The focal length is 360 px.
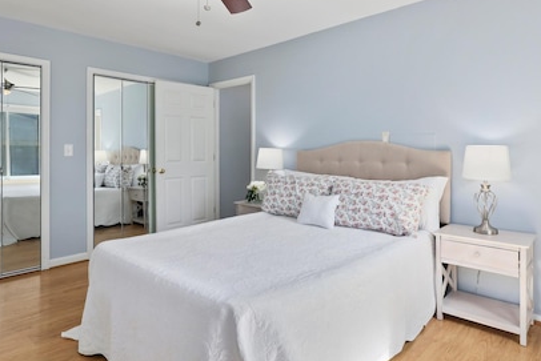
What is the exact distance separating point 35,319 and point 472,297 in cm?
326

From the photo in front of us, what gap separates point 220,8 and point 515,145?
2680 millimetres

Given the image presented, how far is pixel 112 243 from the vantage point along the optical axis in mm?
2338

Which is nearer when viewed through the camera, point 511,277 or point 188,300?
point 188,300

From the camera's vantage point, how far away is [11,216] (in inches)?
148

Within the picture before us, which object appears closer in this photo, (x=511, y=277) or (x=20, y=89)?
(x=511, y=277)

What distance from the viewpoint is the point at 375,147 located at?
10.9 feet

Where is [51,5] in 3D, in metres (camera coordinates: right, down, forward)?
(-1.94, -1.56, 3.19)

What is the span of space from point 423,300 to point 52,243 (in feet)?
11.9

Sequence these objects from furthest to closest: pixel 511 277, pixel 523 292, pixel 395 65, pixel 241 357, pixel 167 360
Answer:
1. pixel 395 65
2. pixel 511 277
3. pixel 523 292
4. pixel 167 360
5. pixel 241 357

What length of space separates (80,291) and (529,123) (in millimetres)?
3873

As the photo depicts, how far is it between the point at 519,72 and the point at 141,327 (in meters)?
2.93

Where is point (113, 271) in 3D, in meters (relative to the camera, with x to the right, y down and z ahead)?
(-0.86, 0.49, 2.10)

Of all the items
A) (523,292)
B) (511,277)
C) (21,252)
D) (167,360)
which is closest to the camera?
(167,360)

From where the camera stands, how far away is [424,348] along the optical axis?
2.33 meters

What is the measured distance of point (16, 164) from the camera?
370 cm

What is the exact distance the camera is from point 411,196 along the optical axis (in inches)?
103

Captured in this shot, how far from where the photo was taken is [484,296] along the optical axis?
9.24ft

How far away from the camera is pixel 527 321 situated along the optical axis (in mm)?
2311

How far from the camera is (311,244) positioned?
2.39 m

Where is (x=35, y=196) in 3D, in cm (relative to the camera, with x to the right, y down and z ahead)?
(-239, 14, 386)

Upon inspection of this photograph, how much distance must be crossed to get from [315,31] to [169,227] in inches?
116

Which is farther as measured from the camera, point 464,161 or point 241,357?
point 464,161
